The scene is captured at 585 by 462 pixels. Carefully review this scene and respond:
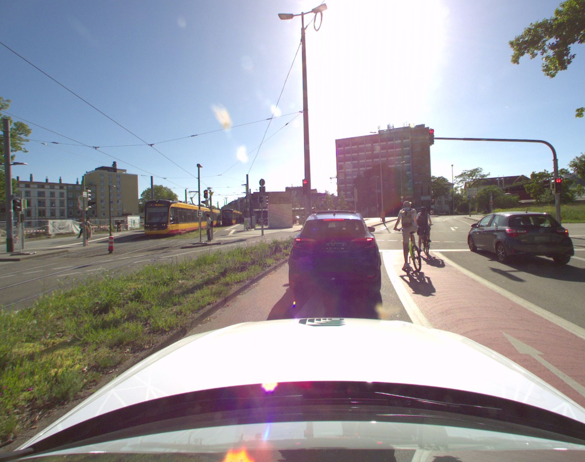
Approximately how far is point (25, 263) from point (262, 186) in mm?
14204

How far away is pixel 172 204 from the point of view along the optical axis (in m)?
26.6

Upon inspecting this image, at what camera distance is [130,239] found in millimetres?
24379

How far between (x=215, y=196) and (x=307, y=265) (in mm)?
16331

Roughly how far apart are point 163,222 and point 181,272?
20.2 meters

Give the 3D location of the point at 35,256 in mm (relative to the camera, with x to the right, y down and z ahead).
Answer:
(-11991, 1103, 14372)

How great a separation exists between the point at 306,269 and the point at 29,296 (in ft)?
20.2

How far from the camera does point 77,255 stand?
47.9 ft

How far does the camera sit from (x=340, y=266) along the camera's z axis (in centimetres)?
502

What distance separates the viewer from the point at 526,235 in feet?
23.5

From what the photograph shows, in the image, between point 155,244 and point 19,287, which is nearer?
point 19,287

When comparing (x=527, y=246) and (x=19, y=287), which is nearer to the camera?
(x=527, y=246)

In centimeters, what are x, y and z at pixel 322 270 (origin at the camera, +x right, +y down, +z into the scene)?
(56, 70, 508)

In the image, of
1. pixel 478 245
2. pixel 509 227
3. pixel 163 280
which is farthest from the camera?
pixel 478 245

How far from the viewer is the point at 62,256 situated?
570 inches

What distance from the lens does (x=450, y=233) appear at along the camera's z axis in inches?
700

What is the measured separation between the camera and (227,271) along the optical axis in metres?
6.80

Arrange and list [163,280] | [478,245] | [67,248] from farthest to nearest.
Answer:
[67,248] → [478,245] → [163,280]

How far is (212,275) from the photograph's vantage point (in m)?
6.66

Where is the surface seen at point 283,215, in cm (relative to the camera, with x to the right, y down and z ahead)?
(-91, -190, 3285)

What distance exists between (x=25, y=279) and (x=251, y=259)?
6.43 metres

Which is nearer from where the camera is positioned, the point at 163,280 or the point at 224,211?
the point at 163,280

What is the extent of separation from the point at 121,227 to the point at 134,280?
2096 inches
